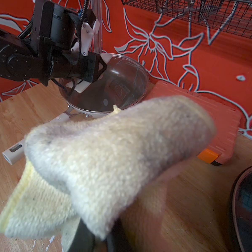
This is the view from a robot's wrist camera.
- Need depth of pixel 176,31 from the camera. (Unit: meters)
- About 0.510 m.
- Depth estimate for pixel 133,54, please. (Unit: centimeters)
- The depth is 66.7 cm.
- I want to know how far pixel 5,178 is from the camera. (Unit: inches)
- It's about 13.2 in away.
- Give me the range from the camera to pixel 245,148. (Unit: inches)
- I'd say 19.5 in.
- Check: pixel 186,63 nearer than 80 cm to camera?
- Yes.
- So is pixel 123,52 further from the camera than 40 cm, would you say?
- Yes.
